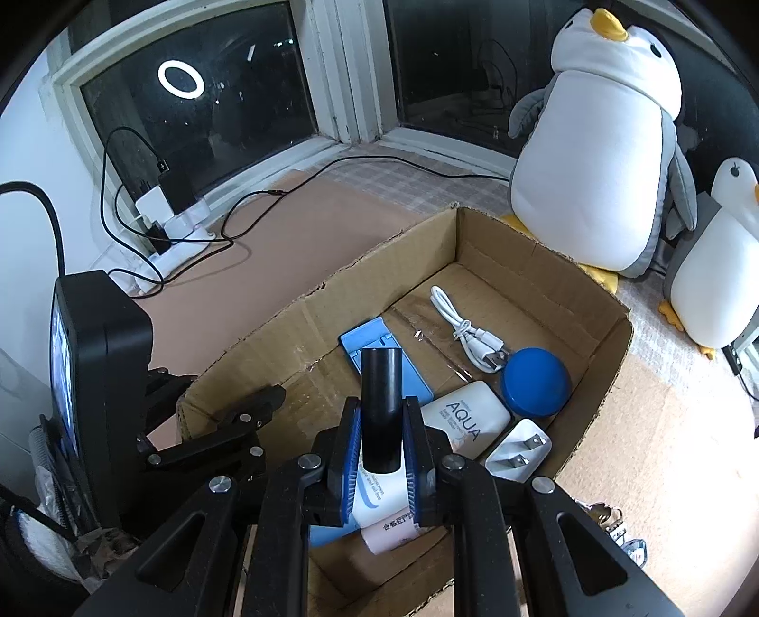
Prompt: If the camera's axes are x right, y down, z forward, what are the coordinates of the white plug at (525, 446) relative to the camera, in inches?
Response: 2.8, 2.3, 4.9

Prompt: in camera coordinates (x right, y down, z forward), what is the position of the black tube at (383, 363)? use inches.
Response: 0.0, 0.5, 4.5

